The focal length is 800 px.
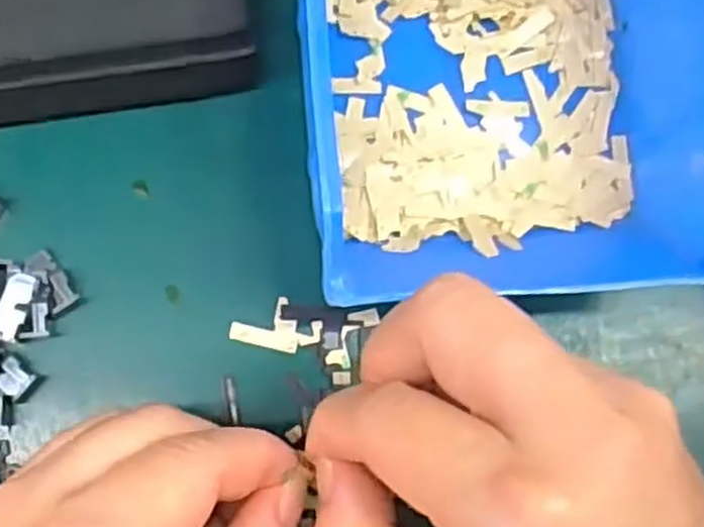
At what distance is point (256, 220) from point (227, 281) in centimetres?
2.2

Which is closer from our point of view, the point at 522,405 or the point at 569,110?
the point at 522,405

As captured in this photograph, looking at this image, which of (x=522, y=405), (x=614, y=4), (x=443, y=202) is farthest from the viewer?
(x=614, y=4)

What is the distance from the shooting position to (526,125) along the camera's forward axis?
278mm

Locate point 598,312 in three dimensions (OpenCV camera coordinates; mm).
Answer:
(80, 17, 274)

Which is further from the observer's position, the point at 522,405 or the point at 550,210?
the point at 550,210

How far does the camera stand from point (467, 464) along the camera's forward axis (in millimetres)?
153

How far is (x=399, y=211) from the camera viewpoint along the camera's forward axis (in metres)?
0.259

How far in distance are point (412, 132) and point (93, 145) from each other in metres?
0.104

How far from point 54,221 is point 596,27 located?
0.629 ft

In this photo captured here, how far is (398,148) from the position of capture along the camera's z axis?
26.7 centimetres

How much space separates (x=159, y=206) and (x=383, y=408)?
0.405ft

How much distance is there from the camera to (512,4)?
0.915 feet

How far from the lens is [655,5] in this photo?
0.271 metres

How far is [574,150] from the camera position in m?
0.280

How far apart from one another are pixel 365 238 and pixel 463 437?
10.8 centimetres

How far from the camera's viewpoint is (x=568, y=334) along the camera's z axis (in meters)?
0.273

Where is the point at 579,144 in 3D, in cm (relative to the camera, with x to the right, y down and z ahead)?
(7.4, -3.8, 28.1)

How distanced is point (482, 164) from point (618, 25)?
6.8cm

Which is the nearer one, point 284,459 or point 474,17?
point 284,459

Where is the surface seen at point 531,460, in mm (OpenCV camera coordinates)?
(33, 37, 151)

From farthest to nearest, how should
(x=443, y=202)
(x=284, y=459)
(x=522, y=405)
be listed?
(x=443, y=202) > (x=284, y=459) > (x=522, y=405)

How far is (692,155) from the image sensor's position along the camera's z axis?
250mm
